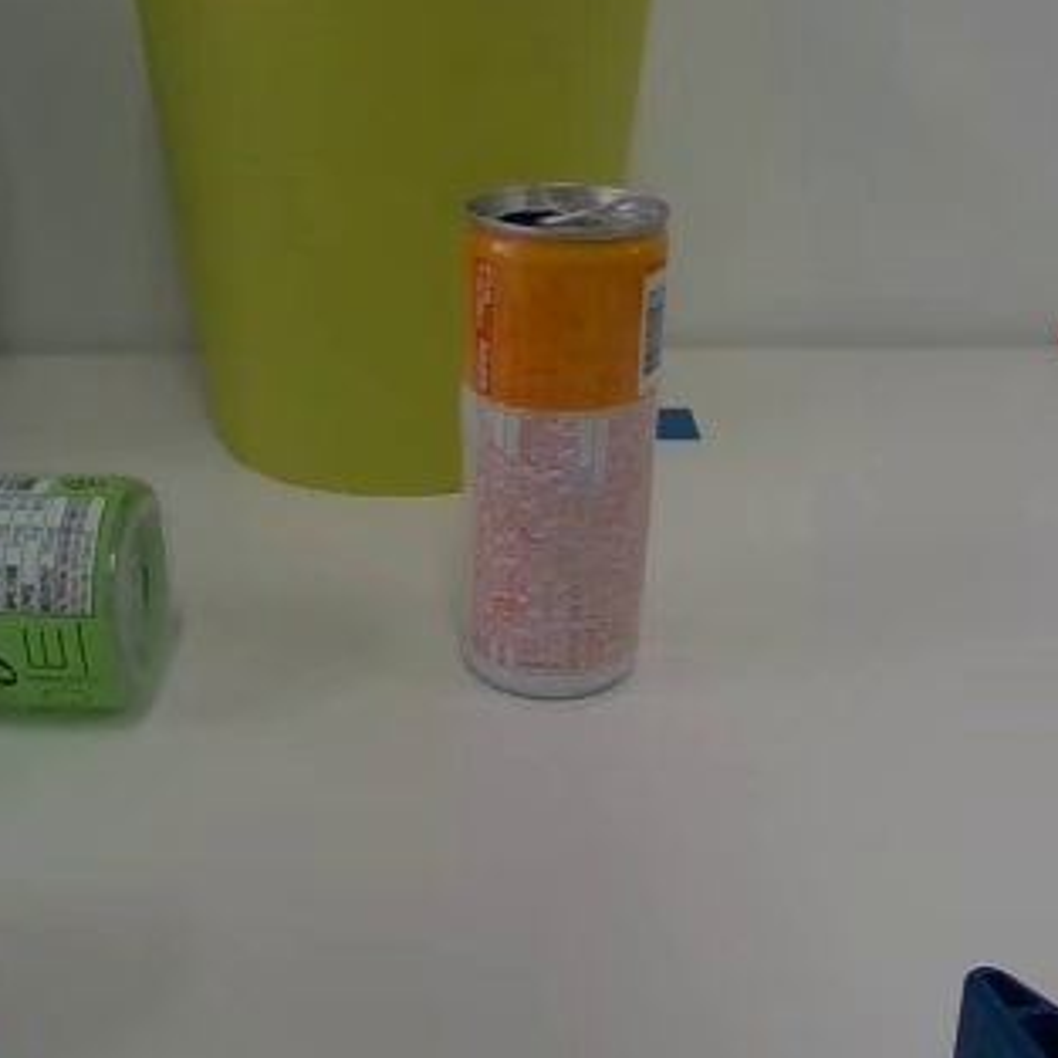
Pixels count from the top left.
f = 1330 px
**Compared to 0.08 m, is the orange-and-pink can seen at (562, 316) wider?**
nope

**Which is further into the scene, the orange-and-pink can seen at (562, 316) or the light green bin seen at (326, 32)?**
light green bin

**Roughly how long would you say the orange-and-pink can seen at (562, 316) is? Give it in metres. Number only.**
0.139

